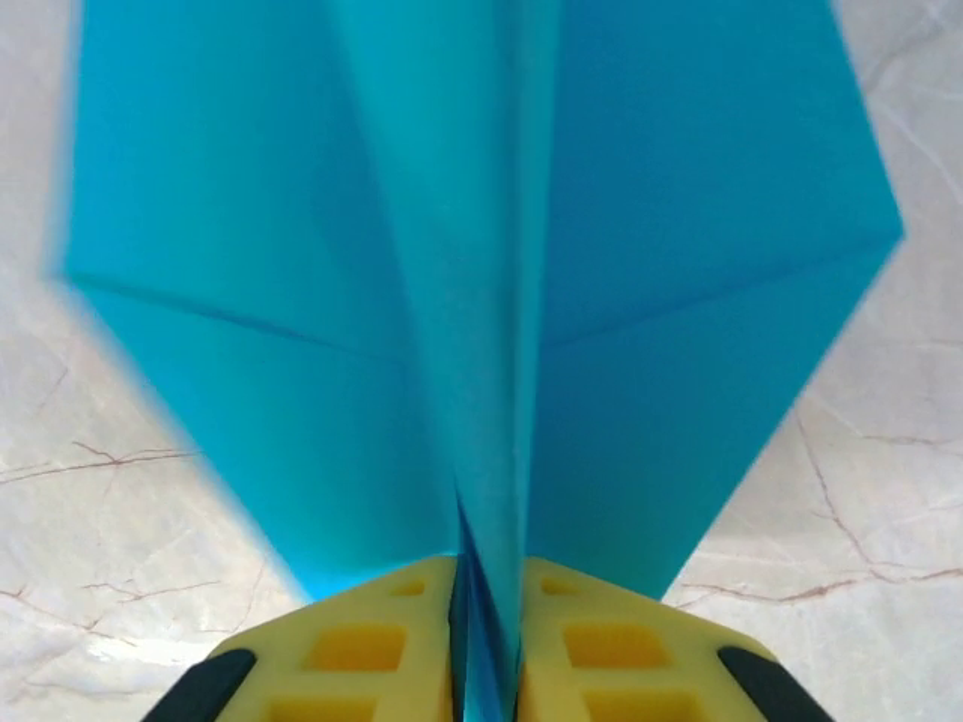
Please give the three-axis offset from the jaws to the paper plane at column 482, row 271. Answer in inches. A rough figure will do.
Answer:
0 in left, 2 in up and 1 in forward to get there.
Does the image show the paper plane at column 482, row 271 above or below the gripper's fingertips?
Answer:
In the image, the paper plane at column 482, row 271 is above the gripper's fingertips.
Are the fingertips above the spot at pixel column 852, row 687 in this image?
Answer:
Yes.
